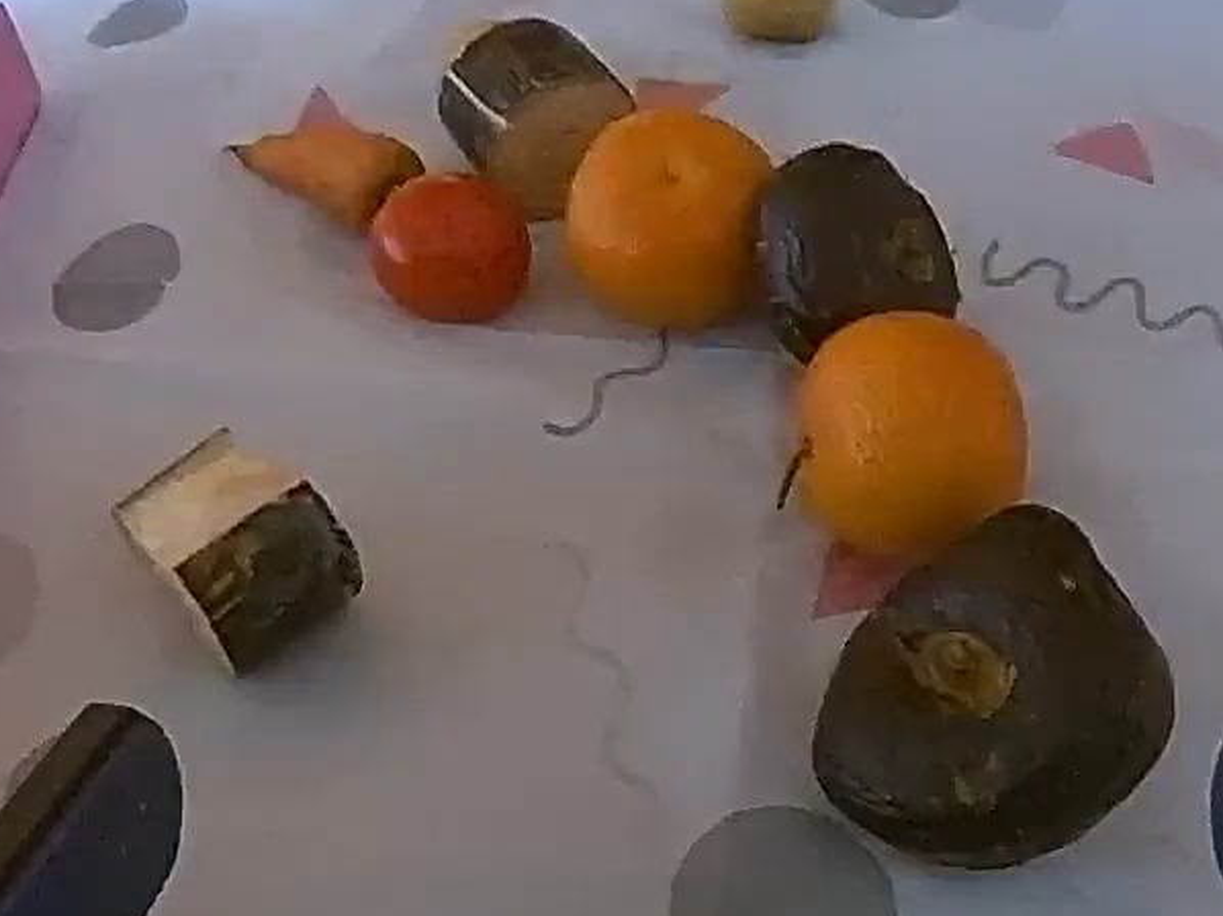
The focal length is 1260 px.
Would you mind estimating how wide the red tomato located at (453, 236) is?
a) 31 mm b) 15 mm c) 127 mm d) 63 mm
a
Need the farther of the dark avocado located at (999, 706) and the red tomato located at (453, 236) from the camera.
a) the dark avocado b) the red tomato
b
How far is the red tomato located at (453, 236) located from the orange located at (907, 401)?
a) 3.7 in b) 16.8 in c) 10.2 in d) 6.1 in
a
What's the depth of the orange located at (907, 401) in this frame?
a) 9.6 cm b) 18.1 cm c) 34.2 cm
b
